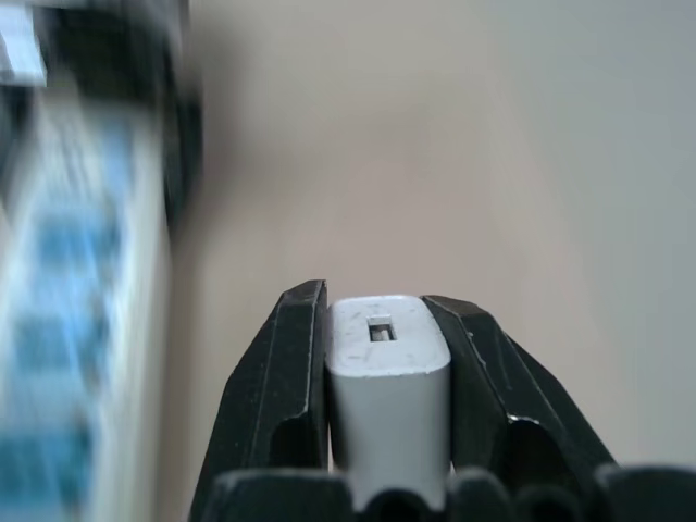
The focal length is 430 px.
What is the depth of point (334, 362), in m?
0.074
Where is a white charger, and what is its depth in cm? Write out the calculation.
Location: (388, 381)
Endpoints: (331, 402), (449, 402)
Span in the image = 449 − 331 = 118 px
True span ≈ 2.0 cm
Depth = focal length × true span / span in the image = 430 × 2.0 / 118 = 7.3 cm
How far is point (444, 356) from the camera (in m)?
0.074
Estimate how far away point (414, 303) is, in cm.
9.1
